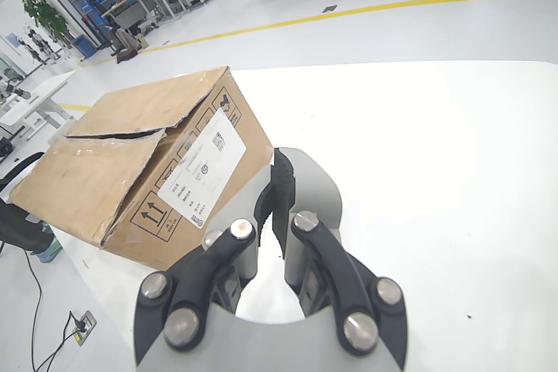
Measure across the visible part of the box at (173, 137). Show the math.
True span ≈ 23.4 cm
Edge pixels: (85, 241), (230, 72)
Apparent span = sqrt((230 - 85)^2 + (241 - 72)^2) = 223 px
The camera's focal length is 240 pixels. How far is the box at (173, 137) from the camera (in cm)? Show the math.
Distance from the camera = focal length * true span / apparent span = 240 * 23.4 / 223 = 25.2 cm
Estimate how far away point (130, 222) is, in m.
0.206
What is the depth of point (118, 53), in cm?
408.1
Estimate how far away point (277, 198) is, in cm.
11.3
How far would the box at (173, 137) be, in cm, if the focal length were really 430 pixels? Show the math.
Distance from the camera = focal length * true span / apparent span = 430 * 23.4 / 223 = 45.1 cm
